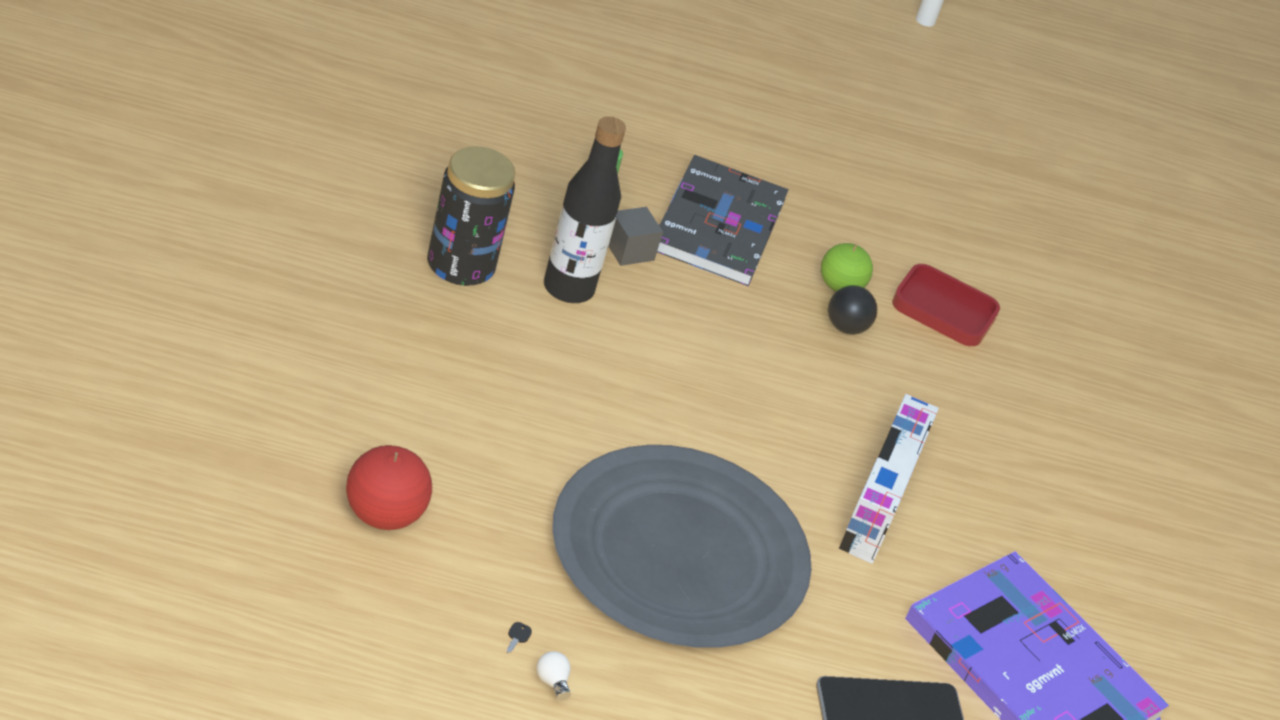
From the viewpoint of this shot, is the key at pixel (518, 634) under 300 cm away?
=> Yes
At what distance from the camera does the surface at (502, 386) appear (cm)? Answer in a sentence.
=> The range from the camera to the surface at (502, 386) is 236 cm.
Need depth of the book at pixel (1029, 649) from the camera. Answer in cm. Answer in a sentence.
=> The scene depth at the book at pixel (1029, 649) is 222 cm.
